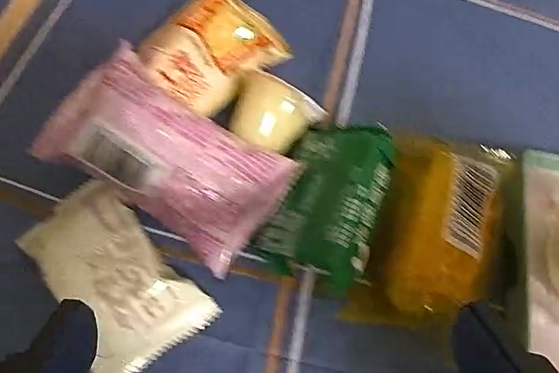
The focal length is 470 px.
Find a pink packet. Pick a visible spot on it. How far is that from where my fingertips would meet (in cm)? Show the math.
Where the fingertips would meet: pixel (271, 298), depth ≈ 13.1 cm
Pink packet: pixel (169, 159), depth ≈ 18.8 cm
Forward = object depth − fingertip depth = 18.8 − 13.1 = 5.7 cm
Right of the fingertips ≈ -4.2 cm
Down from the fingertips ≈ -4.1 cm
Straight-line distance = √(forward² + right² + down²) = √(5.7² + (-4.2)² + (-4.1)²) = 8.2 cm
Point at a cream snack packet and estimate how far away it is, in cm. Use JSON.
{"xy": [93, 252], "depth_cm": 19.6}
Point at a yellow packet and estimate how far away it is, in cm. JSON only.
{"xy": [216, 39], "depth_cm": 23.7}
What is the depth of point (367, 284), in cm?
20.7
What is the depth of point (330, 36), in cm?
28.3
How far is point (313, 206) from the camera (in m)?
0.202
